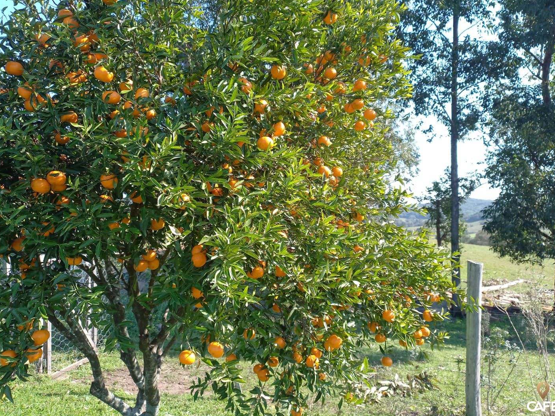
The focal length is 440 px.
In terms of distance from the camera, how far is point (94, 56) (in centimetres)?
215

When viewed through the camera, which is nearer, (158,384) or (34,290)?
(34,290)

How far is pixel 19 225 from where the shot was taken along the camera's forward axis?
1.88 metres

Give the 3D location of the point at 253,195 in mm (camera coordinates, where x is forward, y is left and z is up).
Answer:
(1933, 105, 55)

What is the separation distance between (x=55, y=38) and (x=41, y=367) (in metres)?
5.77

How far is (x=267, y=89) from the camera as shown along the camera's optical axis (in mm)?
2154

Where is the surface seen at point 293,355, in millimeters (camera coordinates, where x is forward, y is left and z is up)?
(2189, -82, -732)

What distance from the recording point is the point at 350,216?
249 centimetres

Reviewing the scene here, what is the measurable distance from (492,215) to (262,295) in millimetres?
11299

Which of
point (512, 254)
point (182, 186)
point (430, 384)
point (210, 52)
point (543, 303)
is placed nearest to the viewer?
point (182, 186)

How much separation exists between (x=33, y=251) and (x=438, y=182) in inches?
562

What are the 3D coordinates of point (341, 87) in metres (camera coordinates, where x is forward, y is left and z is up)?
(2.49, -0.37, 0.69)

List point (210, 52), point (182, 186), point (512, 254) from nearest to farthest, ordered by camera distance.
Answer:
point (182, 186)
point (210, 52)
point (512, 254)

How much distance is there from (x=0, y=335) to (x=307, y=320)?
1347 mm

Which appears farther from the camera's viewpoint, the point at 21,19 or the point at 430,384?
the point at 430,384

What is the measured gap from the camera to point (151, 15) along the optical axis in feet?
6.89

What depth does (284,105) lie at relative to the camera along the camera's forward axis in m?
2.14

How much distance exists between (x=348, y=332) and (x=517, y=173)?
1075 cm

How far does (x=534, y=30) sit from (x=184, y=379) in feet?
35.5

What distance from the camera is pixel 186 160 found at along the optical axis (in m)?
2.23

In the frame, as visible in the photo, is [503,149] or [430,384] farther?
[503,149]

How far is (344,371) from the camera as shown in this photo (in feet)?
7.61

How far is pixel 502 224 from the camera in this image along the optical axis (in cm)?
1116
